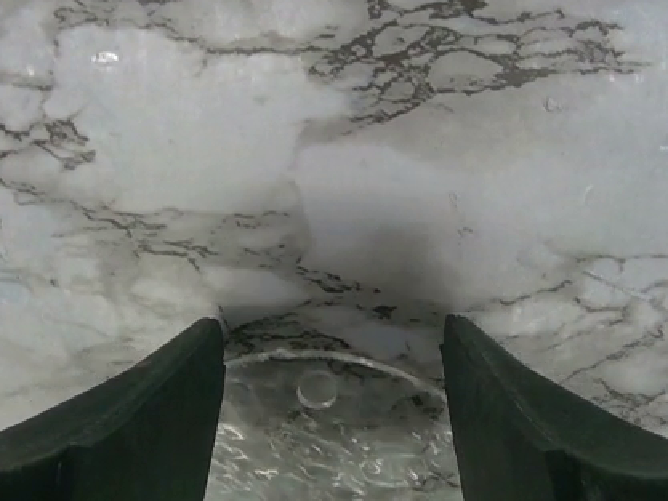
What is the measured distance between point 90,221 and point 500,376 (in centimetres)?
10.2

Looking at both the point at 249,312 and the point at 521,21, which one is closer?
the point at 521,21

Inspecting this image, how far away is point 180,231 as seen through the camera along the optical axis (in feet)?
0.49

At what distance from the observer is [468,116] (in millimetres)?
137

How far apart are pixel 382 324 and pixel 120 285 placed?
0.06m

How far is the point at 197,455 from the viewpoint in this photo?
0.414ft

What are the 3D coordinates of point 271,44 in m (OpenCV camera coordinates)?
(-0.014, -0.045, 0.137)

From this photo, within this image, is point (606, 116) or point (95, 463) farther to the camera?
point (606, 116)

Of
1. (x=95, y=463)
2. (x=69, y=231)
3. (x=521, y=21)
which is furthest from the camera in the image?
(x=69, y=231)

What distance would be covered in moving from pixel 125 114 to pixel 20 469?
0.10 metres

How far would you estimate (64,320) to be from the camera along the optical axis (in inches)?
6.23

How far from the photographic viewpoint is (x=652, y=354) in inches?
5.83

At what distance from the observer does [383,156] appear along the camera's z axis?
14.1 cm

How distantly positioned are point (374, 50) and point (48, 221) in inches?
3.40

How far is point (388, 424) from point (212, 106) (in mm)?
88

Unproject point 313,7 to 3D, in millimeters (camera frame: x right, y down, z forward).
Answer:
(-4, -52, 134)

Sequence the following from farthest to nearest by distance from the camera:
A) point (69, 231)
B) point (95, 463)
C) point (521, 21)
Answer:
point (69, 231) > point (521, 21) > point (95, 463)

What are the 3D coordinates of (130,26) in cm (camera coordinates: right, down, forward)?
(-4.4, -4.9, 13.8)

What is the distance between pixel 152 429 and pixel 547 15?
112mm

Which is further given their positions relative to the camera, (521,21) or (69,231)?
(69,231)

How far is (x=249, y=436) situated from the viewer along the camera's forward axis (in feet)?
0.53

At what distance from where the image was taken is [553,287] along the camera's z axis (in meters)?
0.15

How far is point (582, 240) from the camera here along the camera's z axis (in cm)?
14.2
